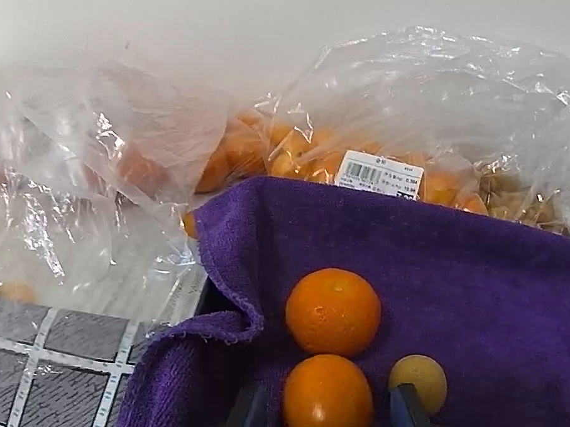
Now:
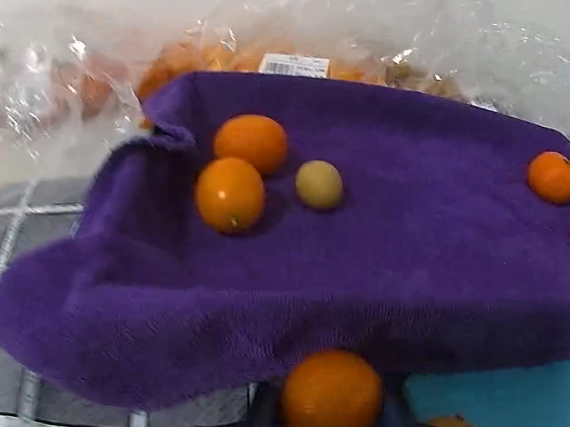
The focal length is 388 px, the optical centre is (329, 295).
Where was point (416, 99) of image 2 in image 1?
[522, 236]
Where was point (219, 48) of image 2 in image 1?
[291, 134]
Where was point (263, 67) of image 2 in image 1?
[344, 169]
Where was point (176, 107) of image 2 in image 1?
[238, 247]
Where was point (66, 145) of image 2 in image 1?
[96, 265]
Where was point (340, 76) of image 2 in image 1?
[435, 195]
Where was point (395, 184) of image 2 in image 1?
[498, 363]
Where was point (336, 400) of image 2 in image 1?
out of view
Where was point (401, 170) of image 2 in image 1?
[503, 338]
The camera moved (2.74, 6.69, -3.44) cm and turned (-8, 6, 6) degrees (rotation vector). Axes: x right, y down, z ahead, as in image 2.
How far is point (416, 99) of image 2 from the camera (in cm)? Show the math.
Same point in image 1: (522, 236)
Lens distortion: too large to triangulate
Depth ≈ 26.2 cm
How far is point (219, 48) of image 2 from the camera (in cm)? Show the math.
Same point in image 1: (291, 134)
Lens distortion: too large to triangulate
Depth ≈ 27.8 cm
